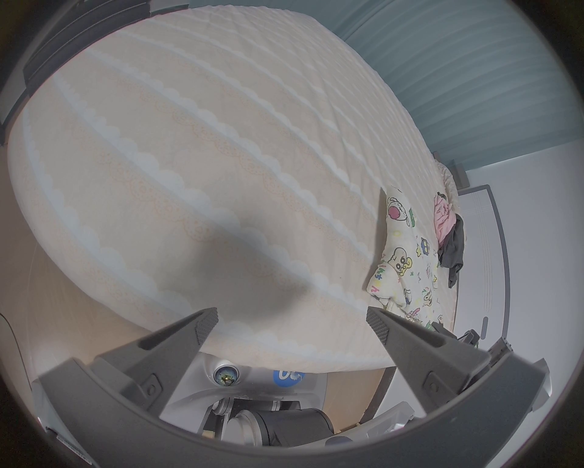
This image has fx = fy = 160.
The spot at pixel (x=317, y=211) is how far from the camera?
approximately 184 millimeters
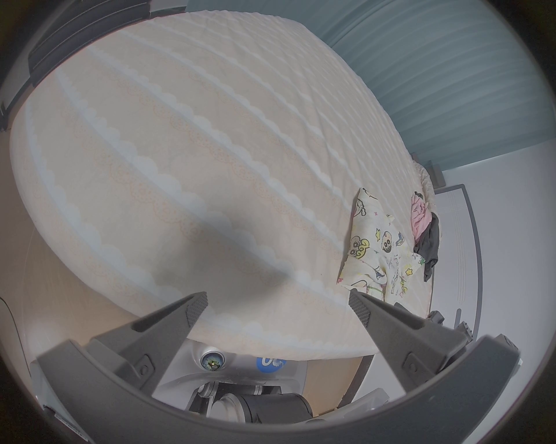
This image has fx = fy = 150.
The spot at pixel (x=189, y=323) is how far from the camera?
approximately 68 millimeters
